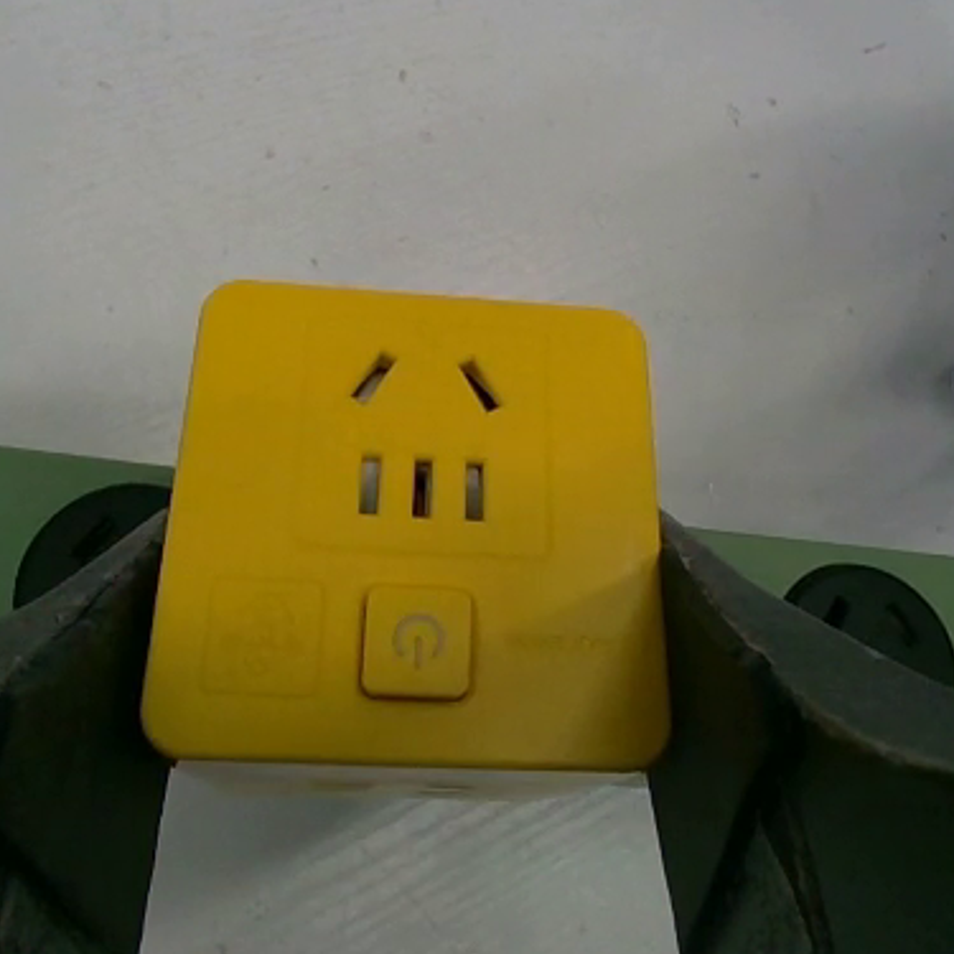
From fingertips to the yellow plug, what's the distance?
Answer: Approximately 3.7 cm.
